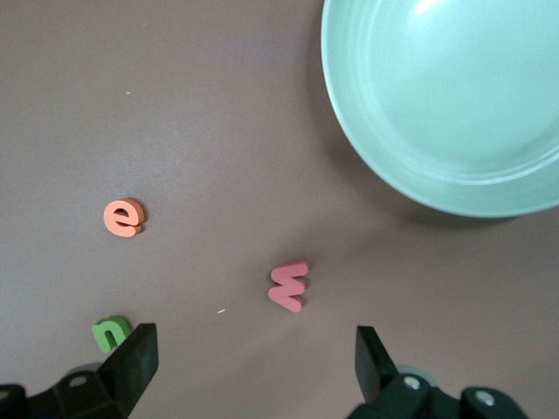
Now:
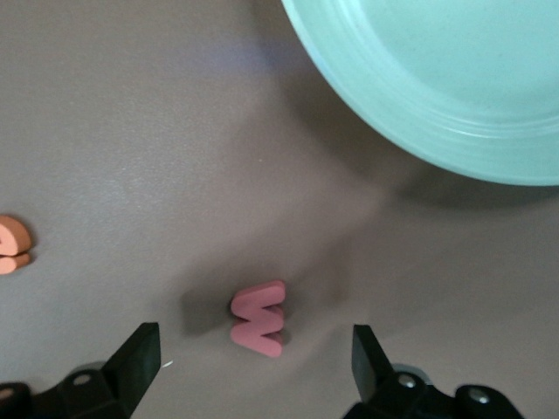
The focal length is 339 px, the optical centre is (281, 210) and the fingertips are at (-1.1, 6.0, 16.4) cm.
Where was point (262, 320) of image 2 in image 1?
[290, 285]
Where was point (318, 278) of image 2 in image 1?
[331, 262]
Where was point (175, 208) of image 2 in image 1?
[241, 206]
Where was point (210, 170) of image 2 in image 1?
[267, 184]
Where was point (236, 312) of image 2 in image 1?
[274, 278]
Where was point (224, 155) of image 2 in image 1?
[277, 175]
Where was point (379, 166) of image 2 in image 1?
[382, 194]
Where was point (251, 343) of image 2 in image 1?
[281, 301]
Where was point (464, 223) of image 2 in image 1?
[439, 238]
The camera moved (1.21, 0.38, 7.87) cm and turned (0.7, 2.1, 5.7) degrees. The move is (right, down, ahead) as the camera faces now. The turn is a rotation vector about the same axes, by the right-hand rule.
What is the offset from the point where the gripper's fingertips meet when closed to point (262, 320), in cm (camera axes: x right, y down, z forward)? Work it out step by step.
In image 1: (290, 285)
Lens distortion: small
With the camera's turn undone = (290, 285) rotated by (-0.7, -2.1, -5.7) degrees = (285, 289)
Parallax in y = 289 - 320 = -31 px
Pixels from centre = 289 - 210 = 79 px
Depth = (focal length * move down - pixels from centre * move ahead) / parallax = (339 * 0.38 - 79 * 7.87) / (-31) = (128.82 - 621.73) / (-31) = -492.91 / (-31) = 15.9 cm
Right of the camera = (x - centre x) * depth / focal length = (262 - 281) * 15.9 / 339 = -0.9 cm
Down from the camera = (y - centre y) * depth / focal length = (320 - 210) * 15.9 / 339 = 5.2 cm
Offset = (right, down, depth) - fingertips = (-0.9, 5.2, 15.9) - (-1.1, 6.0, 16.4) = (0.2, -0.8, -0.5) cm
Between the fingers? yes
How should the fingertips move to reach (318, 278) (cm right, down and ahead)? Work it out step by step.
In image 1: (331, 262)
Lens distortion: small
With the camera's turn undone = (331, 262) rotated by (-0.7, -2.1, -5.7) degrees = (324, 261)
Parallax in y = 261 - 278 = -17 px
Pixels from centre = 261 - 210 = 51 px
Depth = (focal length * move down - pixels from centre * move ahead) / parallax = (339 * 0.38 - 51 * 7.87) / (-17) = (128.82 - 401.37) / (-17) = -272.55 / (-17) = 16.0 cm
Right of the camera = (x - centre x) * depth / focal length = (318 - 281) * 16.0 / 339 = 1.7 cm
Down from the camera = (y - centre y) * depth / focal length = (278 - 210) * 16.0 / 339 = 3.2 cm
Offset = (right, down, depth) - fingertips = (1.7, 3.2, 16.0) - (-1.1, 6.0, 16.4) = (2.8, -2.8, -0.4) cm
Between the fingers? no
